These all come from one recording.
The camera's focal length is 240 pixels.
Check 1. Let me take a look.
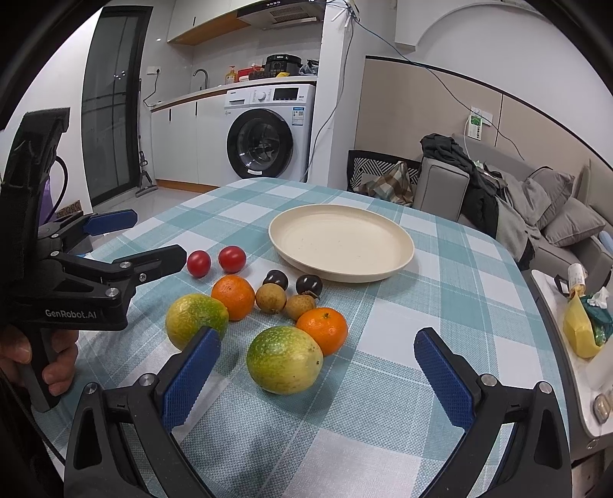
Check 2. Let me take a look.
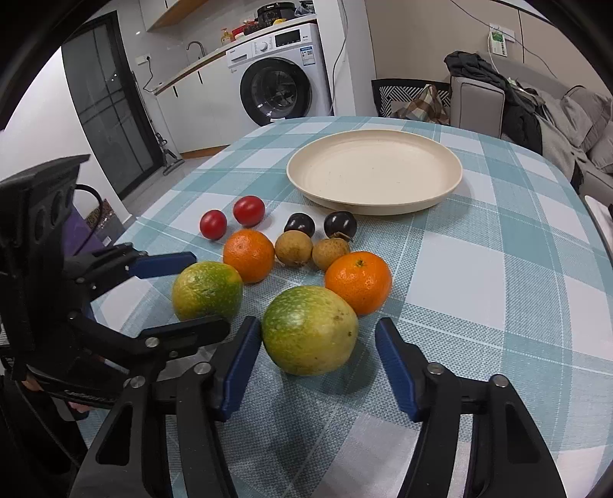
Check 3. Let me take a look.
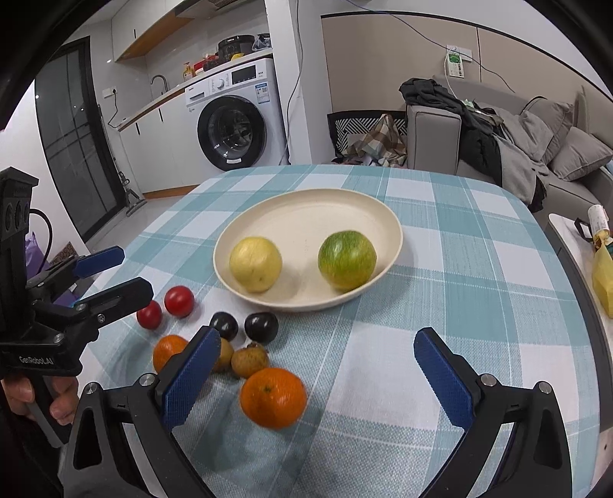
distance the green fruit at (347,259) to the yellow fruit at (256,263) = 7cm
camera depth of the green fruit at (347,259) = 18cm
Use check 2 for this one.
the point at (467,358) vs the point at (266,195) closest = the point at (467,358)
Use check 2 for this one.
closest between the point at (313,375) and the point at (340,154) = the point at (313,375)
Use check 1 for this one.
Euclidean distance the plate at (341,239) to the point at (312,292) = 15cm
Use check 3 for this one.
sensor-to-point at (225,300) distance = 22cm
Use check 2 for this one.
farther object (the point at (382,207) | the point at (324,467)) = the point at (382,207)
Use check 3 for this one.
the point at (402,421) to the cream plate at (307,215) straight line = 25cm
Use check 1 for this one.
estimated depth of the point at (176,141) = 159cm
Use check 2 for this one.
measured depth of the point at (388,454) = 9cm
